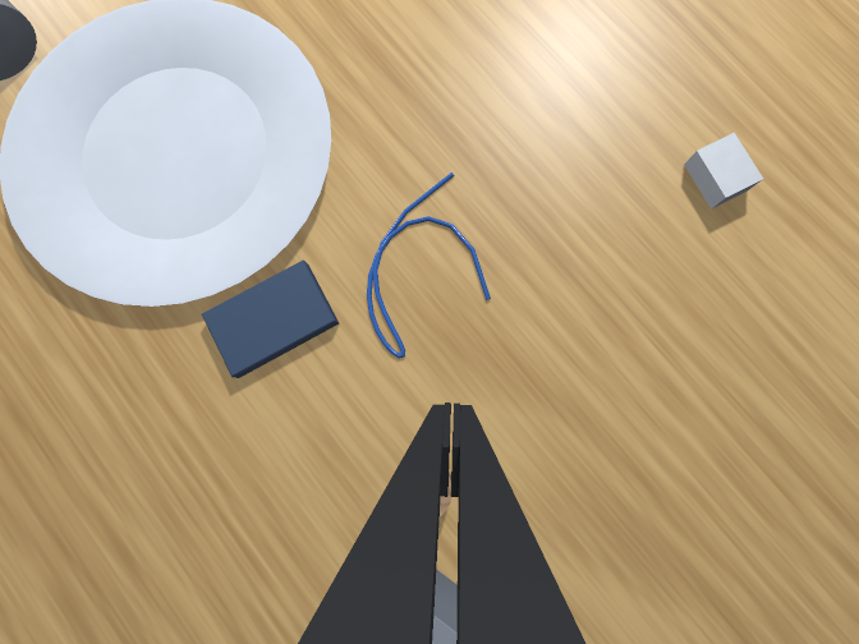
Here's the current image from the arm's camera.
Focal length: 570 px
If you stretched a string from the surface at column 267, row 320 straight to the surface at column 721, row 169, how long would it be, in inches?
12.0
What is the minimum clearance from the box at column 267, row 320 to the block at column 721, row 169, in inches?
10.1
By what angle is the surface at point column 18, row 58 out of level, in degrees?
90
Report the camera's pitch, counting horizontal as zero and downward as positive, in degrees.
81
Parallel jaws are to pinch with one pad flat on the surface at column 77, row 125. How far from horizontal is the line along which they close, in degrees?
70
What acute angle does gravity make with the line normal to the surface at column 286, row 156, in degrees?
15
